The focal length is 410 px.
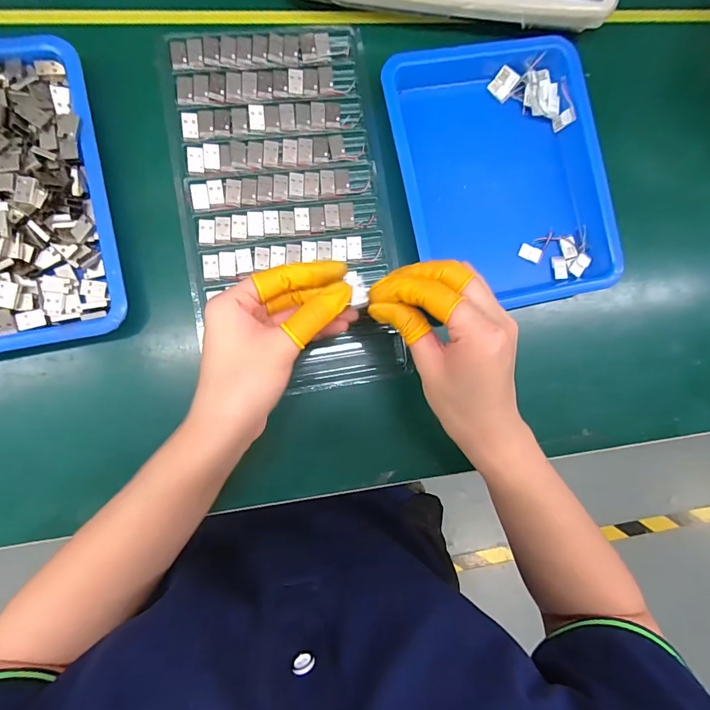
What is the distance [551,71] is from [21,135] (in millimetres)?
416

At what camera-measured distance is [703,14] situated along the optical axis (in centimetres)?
40.8

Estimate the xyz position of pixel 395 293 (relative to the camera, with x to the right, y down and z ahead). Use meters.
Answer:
(0.024, -0.037, 0.248)

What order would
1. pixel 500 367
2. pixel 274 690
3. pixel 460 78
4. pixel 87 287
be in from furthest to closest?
pixel 460 78
pixel 87 287
pixel 500 367
pixel 274 690

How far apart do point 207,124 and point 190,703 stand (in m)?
0.365

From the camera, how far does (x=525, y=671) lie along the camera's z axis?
0.226 metres

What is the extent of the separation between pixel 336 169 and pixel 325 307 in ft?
0.497

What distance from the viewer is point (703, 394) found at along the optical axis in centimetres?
38.2

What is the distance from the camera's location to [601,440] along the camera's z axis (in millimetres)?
363

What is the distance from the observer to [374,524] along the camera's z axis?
346 millimetres

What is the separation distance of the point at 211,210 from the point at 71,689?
30.6cm

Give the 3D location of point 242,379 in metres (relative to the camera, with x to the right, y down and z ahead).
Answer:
(-0.062, 0.013, 0.227)

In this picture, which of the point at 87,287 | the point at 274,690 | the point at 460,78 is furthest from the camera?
the point at 460,78

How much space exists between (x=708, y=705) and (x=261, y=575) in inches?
10.63

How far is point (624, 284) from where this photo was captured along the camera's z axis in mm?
383

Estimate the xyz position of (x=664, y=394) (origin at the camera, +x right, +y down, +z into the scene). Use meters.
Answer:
(0.288, 0.037, 0.382)

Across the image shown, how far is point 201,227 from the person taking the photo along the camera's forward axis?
1.048ft

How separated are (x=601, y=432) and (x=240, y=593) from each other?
31.8 cm

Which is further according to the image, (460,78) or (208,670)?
(460,78)

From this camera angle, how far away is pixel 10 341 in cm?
28.9

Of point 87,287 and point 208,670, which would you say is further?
point 87,287

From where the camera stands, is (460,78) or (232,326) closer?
(232,326)

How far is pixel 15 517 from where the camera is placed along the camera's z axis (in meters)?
0.303
